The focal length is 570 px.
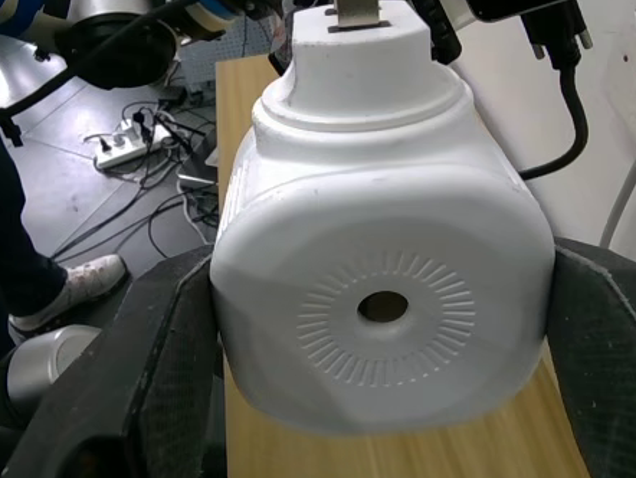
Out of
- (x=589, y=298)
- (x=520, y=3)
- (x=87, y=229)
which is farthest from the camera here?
(x=87, y=229)

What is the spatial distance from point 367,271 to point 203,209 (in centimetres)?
131.2

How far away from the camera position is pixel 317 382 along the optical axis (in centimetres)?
10.0

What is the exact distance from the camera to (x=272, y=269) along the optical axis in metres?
0.09

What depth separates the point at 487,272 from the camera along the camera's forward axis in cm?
8.8

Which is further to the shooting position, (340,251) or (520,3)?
(520,3)

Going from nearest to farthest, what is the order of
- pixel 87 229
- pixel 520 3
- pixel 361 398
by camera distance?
1. pixel 361 398
2. pixel 520 3
3. pixel 87 229

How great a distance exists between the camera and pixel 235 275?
8.8 centimetres

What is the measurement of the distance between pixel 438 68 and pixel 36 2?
0.30 meters

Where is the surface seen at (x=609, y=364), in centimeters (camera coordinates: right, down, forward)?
(3.8, 1.7, 7.4)

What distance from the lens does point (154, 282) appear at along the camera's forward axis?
8.4cm

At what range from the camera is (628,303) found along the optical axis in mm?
70

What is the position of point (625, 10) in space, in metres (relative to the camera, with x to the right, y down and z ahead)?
(0.167, -0.123, 0.290)

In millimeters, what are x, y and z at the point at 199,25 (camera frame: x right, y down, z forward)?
(-73, -131, 337)

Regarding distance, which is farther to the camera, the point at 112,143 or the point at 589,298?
the point at 112,143

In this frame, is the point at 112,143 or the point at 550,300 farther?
the point at 112,143

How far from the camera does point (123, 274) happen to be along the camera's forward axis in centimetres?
126.0

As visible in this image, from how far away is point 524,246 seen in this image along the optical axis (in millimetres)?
86

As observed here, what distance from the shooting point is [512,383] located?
0.331 ft

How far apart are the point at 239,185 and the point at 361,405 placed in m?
0.04

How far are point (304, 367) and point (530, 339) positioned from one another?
3.9cm

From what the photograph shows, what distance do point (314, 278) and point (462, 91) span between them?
0.129ft
